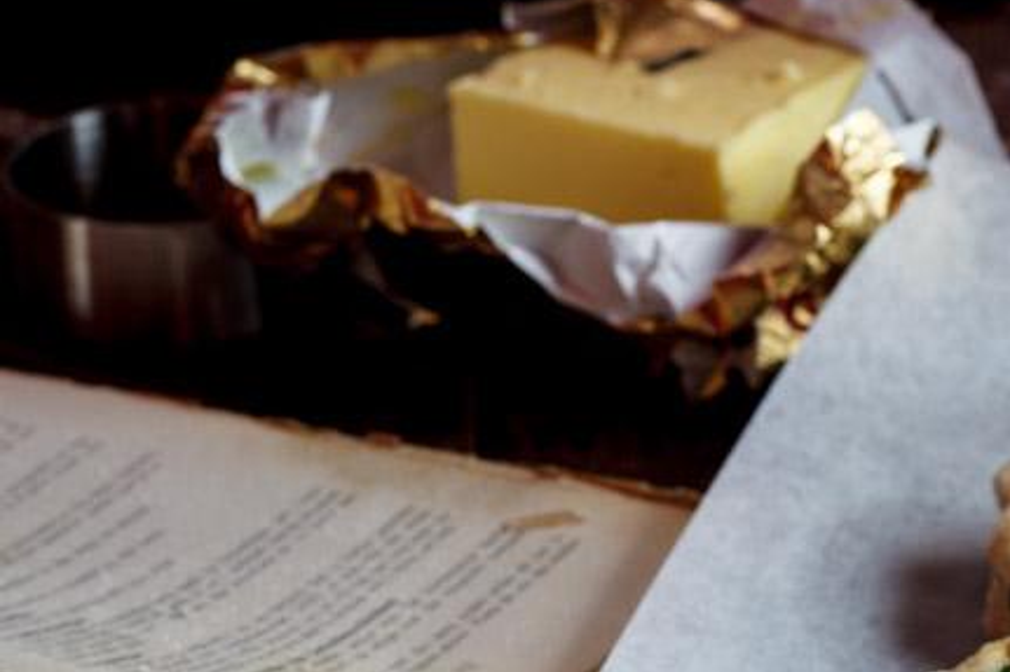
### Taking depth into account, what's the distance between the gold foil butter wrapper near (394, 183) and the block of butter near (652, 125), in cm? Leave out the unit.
5.9

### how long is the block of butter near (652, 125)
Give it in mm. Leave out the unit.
83

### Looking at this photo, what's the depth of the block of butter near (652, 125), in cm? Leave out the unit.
72.1

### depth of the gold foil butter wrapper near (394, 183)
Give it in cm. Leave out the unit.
69.8

